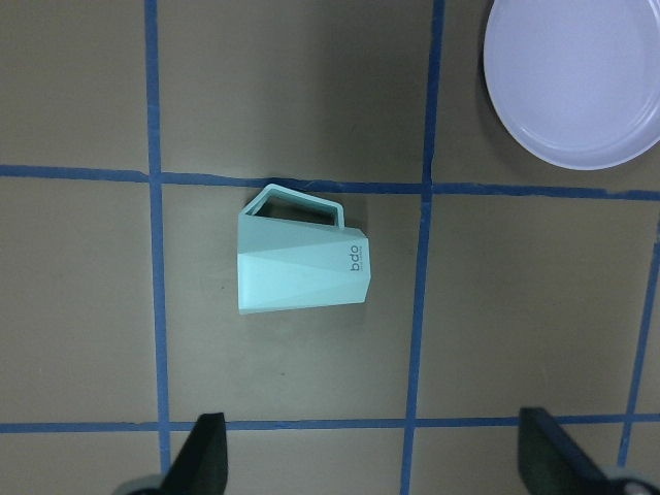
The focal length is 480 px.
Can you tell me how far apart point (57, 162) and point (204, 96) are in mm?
137

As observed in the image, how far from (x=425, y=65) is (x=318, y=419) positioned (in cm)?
35.0

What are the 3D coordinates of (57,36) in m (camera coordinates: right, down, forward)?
(-0.224, -0.173, 0.387)

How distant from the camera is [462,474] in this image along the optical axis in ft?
1.664

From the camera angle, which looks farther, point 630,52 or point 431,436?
point 431,436

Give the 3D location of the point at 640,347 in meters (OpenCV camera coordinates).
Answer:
(0.323, 0.102, 0.499)

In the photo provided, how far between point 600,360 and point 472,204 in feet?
0.725

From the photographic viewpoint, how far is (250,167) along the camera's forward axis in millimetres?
422

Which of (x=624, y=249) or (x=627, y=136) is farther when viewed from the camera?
(x=624, y=249)

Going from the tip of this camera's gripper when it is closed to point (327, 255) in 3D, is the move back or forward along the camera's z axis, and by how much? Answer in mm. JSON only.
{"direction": "forward", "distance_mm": 220}

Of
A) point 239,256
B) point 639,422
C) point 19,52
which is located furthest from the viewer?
point 639,422

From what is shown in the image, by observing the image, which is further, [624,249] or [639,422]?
[639,422]

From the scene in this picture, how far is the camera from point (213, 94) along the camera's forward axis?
1.336 feet

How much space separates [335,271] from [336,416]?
0.180 meters

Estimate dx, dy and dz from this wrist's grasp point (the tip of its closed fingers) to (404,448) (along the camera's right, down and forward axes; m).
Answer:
(0.062, 0.148, 0.333)

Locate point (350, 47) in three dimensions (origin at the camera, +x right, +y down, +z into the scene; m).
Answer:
(0.015, -0.173, 0.411)

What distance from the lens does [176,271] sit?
43.4 centimetres

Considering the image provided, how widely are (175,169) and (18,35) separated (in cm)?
16.0

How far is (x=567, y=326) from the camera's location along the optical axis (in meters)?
0.486

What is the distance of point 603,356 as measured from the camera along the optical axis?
497 mm

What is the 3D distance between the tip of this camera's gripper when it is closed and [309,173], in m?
0.298

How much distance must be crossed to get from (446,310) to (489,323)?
47mm

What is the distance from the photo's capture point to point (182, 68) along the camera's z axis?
40.1 centimetres

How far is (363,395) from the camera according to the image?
0.478 m

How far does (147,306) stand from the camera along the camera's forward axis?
0.438 metres

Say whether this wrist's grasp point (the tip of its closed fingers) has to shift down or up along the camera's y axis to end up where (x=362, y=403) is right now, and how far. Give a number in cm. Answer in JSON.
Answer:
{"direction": "down", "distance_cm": 9.7}

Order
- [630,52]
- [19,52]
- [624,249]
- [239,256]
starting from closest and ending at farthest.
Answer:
[239,256] < [19,52] < [630,52] < [624,249]
